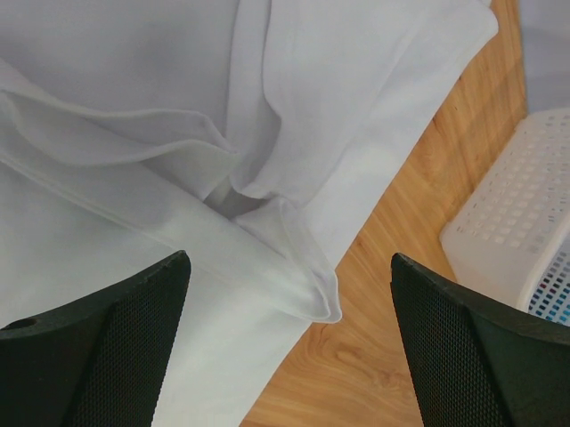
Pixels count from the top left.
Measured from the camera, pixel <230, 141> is 18.6cm away.
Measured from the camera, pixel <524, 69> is 36.4cm away.
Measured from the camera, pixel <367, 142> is 24.6cm away.
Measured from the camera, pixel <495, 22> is 26.0cm away.
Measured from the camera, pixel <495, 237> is 31.7cm away.
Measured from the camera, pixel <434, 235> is 36.3cm away.
